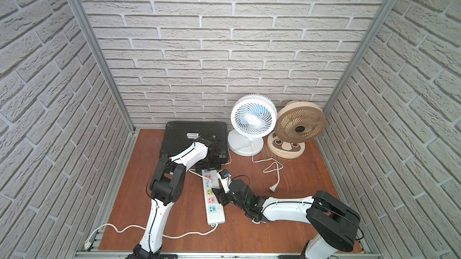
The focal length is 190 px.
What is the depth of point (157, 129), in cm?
122.7
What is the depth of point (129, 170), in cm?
103.7
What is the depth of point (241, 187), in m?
0.68
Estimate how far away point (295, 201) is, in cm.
55.5
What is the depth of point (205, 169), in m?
0.92
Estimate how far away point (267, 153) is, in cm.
111.4
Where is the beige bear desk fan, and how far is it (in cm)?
(298, 123), 92.0 cm
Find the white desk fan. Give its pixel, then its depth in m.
(253, 120), 0.937 m
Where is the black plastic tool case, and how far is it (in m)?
(177, 135), 1.088 m
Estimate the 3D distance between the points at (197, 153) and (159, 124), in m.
0.64
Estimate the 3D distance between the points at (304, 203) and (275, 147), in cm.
61.9
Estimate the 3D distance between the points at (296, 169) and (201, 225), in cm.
59.1
